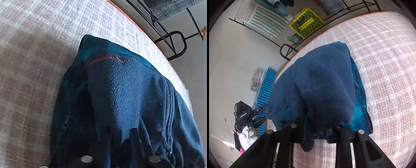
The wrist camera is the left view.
farther-by the point at [60, 59] vs the navy fleece jacket at [128, 97] (cm)	8.9
the point at [188, 50] distance to camera (cm)	148.0
the navy fleece jacket at [128, 97] → the point at [60, 59] length (cm)	13.9
estimated 3D distance, the point at [113, 85] to the point at [4, 147] (cm)	14.5
farther item, the point at [66, 7] vs the point at [142, 23]	point at [142, 23]
camera range gap the point at [185, 43] over the point at [113, 85] (cm)	98.2
the point at [4, 147] camera distance (cm)	12.5
distance between the point at [188, 50] and the point at [142, 23] (cm)	65.9
